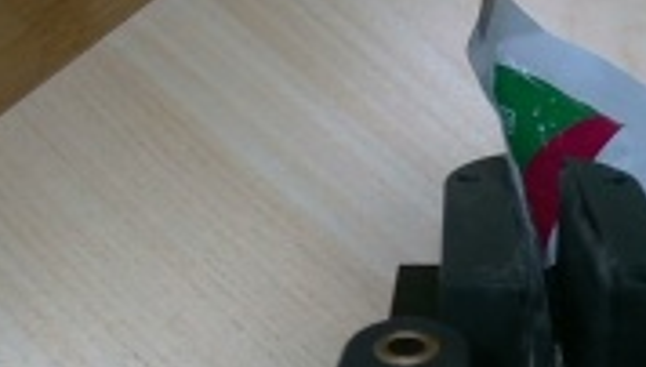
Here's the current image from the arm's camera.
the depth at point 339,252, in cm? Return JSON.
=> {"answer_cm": 13.8}
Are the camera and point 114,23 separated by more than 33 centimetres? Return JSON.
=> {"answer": false}
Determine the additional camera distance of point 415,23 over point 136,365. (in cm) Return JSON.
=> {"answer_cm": 2.1}
